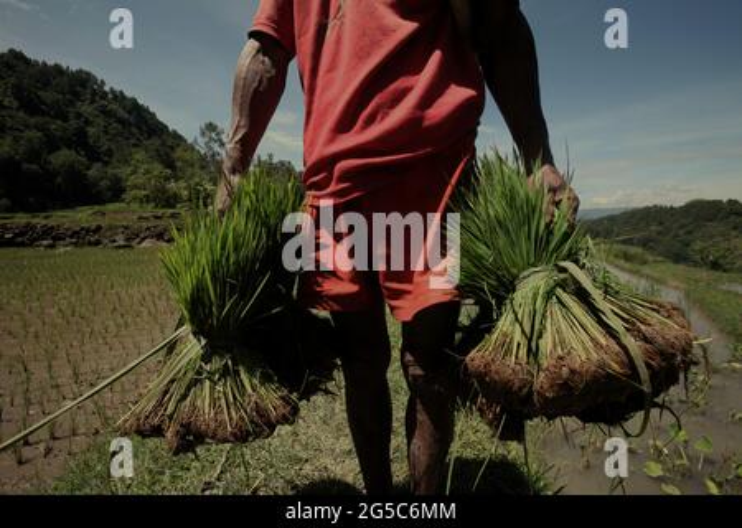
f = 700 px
Operator: Give me the depth of point (419, 434).
Robot: 120.1 cm from the camera.
Operator: Distance between the rice seedling bundle at pixel (236, 327) and point (325, 220) please
Robot: Somewhere around 24.8 cm.
Operator: What's the z-distance of the red shorts at pixel (391, 276) from the camera?
Robot: Its depth is about 116.4 cm.
Operator: please estimate depth for the rice seedling bundle at pixel (236, 327)
Robot: Looks like 122.8 cm.
Operator: Point (239, 395) is how far from the camera?
Robot: I'd estimate 119.8 cm.
Operator: depth of point (322, 94)
Robot: It's roughly 120.2 cm from the lens.
Operator: Report the depth value at point (325, 220).
Robot: 118.8 cm from the camera.
Operator: Between point (322, 94) and the red shorts at pixel (391, 276), what's the distance?
Robot: They're about 33.5 cm apart.
